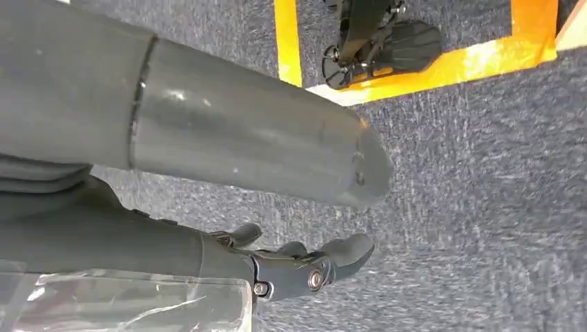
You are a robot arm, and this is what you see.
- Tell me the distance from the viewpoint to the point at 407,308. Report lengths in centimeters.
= 57.3
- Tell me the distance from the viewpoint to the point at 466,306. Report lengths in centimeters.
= 52.3
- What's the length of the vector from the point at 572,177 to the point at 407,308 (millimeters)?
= 350
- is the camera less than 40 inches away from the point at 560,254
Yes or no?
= Yes
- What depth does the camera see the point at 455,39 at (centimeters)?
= 53.1
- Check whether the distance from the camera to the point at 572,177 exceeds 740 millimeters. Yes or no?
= No
